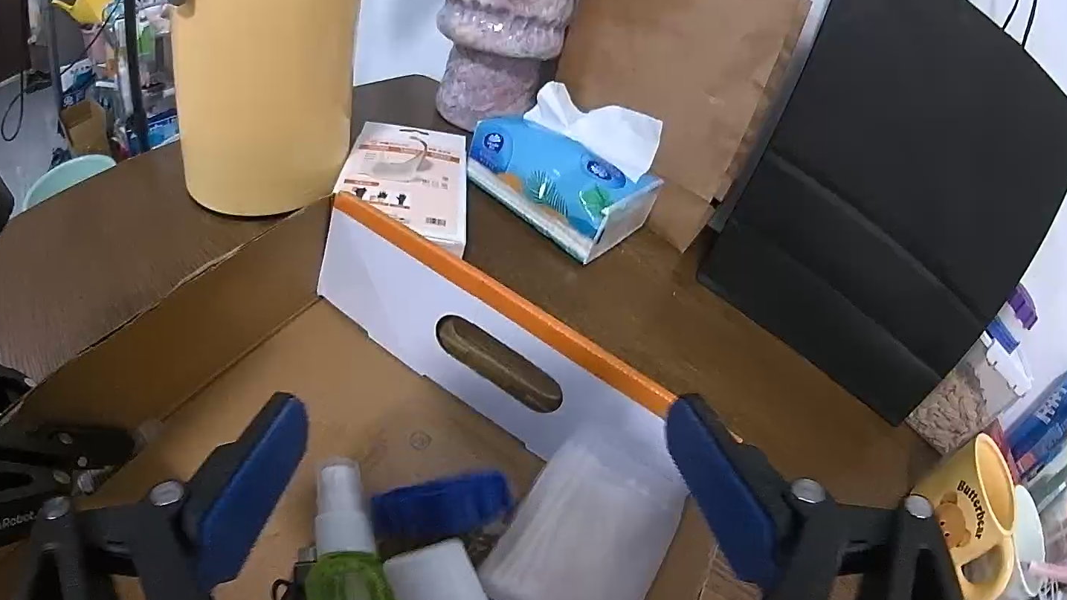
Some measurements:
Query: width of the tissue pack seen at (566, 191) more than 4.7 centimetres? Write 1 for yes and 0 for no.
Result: 1
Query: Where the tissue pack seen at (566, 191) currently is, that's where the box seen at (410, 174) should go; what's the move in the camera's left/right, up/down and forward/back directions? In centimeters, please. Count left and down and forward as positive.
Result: [-11.5, 1.5, -1.4]
